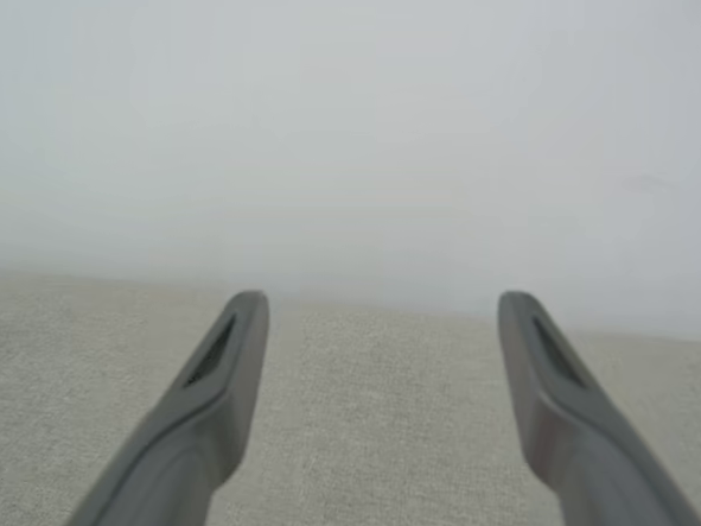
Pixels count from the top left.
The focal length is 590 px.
1. Taking 67 in as the threshold, is the spot at pixel (338, 279) beyond it from the camera?
nope
2. Who's farther from the camera here, the spot at pixel (408, 152) or the spot at pixel (158, 198)?
Of the spot at pixel (408, 152) and the spot at pixel (158, 198), the more distant from the viewpoint is the spot at pixel (158, 198).
3. Would you say the spot at pixel (587, 201) sits under 10 in away from the camera?
nope
4. Depth to the spot at pixel (244, 97), please.
In this image, the depth of the spot at pixel (244, 97) is roughly 24.3 in.
5. From the camera, how far is the spot at pixel (611, 479)?
The depth of the spot at pixel (611, 479) is 2.7 in.
